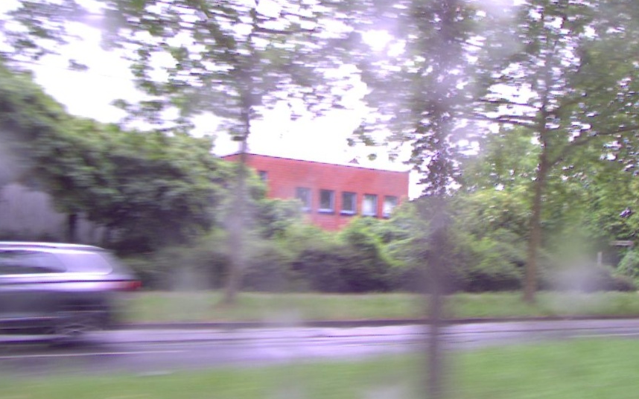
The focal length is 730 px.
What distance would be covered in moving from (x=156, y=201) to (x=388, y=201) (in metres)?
15.8

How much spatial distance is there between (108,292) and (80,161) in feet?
44.3

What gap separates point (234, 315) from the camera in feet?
55.3

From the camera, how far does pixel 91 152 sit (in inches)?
983

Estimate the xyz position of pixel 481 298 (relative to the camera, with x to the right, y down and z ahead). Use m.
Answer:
(5.25, 3.09, 23.34)

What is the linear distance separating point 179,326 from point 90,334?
373 cm

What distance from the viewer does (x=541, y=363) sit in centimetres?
784

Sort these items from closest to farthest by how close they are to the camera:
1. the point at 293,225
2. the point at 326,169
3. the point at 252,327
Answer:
the point at 252,327 < the point at 293,225 < the point at 326,169

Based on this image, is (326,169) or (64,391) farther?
(326,169)

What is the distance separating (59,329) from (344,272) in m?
16.1

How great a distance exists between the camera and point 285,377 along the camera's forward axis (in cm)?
690

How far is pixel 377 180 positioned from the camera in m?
42.5

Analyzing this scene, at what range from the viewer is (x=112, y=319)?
12.2 metres

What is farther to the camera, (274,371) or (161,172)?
(161,172)

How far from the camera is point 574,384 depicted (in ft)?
21.5

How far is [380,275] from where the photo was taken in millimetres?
28031

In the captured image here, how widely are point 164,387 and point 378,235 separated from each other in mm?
27102

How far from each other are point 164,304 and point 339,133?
11091 mm

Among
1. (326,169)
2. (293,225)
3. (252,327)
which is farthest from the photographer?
(326,169)

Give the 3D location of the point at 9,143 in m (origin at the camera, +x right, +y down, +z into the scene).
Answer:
(-9.30, -1.58, 22.86)

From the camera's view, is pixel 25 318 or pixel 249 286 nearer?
pixel 25 318

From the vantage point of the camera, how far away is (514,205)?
36897 millimetres

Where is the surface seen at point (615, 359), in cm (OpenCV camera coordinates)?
(312, 162, 748)
